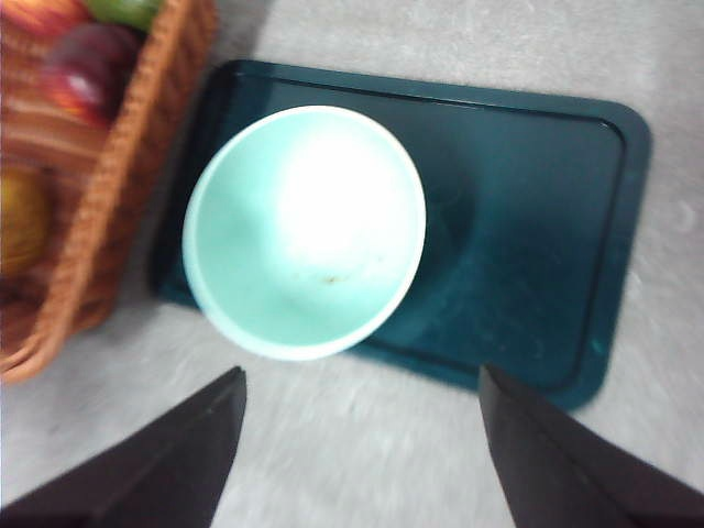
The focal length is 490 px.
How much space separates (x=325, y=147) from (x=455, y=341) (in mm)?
124

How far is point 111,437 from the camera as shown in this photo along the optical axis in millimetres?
304

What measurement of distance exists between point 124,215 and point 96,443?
0.142 meters

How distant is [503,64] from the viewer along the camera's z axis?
0.283 m

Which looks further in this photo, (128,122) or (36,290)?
(36,290)

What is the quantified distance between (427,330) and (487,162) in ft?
0.321

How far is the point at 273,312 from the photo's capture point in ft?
0.842

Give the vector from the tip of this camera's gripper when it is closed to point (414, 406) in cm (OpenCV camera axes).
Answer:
(2.7, 4.7, 13.9)

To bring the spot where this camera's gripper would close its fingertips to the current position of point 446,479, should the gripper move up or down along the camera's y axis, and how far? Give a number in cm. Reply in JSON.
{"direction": "down", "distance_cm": 8.0}

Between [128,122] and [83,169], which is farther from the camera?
[83,169]

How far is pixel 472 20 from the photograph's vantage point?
0.959 feet

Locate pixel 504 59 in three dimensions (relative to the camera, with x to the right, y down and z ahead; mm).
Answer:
(81, -115, 283)

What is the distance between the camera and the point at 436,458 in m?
0.255

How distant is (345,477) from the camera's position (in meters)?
0.265

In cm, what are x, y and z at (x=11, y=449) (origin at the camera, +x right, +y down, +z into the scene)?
(-22.6, 12.1, 32.0)

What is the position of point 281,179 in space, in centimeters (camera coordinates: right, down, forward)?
(-4.5, -4.7, 27.9)

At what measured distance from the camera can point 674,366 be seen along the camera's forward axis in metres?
0.236

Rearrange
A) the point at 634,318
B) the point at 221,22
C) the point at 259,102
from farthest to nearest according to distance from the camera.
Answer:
the point at 221,22, the point at 259,102, the point at 634,318

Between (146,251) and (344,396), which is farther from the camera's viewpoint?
(146,251)

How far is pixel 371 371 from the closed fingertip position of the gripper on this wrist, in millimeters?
152

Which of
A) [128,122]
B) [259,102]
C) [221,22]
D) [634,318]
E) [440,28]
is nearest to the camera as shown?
[634,318]

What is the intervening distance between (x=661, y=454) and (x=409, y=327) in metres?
0.131

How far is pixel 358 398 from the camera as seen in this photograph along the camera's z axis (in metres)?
0.271

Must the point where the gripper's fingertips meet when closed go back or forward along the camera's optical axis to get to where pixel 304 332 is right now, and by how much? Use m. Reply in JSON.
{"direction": "forward", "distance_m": 0.117}

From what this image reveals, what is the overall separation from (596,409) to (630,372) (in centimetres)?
2.4

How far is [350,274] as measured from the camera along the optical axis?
0.920 feet

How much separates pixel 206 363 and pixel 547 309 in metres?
0.196
